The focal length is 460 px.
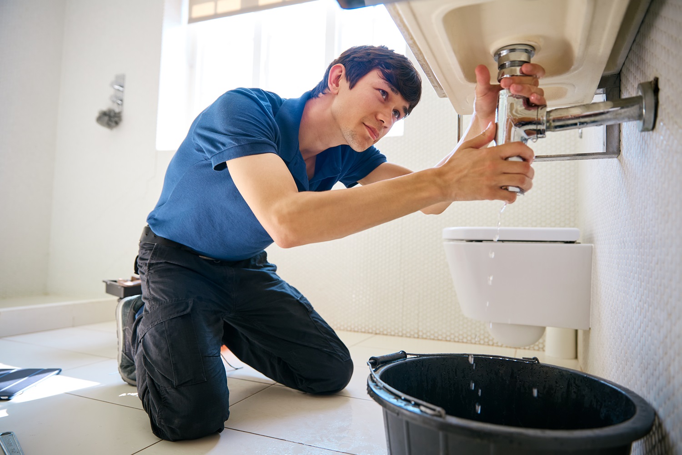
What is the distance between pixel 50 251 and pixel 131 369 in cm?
215

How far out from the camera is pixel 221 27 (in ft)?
9.56

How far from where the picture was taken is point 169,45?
9.37 feet

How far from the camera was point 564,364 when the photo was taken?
1.69 m

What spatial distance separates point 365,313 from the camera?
7.36ft

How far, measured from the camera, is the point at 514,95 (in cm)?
72

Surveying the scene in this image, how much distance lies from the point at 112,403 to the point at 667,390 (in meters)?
1.24

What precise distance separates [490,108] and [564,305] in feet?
2.50

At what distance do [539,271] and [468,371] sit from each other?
27.1 inches

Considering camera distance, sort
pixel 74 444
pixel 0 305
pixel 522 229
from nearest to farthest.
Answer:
1. pixel 74 444
2. pixel 522 229
3. pixel 0 305

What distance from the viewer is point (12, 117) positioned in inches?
112

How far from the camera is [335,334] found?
1.42 meters

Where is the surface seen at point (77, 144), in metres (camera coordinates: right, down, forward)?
(-1.75, -0.55, 3.03)

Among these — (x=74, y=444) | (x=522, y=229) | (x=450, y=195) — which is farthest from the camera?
(x=522, y=229)

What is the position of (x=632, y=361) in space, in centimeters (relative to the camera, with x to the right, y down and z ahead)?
(46, 21, 72)

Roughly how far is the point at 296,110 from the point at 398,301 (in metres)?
1.25

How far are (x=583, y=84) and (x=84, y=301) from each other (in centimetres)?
243

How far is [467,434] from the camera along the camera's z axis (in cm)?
47

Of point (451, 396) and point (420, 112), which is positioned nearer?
point (451, 396)

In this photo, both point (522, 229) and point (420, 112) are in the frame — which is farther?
point (420, 112)

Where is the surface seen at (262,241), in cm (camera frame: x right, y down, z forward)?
(-21, 4, 124)

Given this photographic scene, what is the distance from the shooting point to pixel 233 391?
136 cm
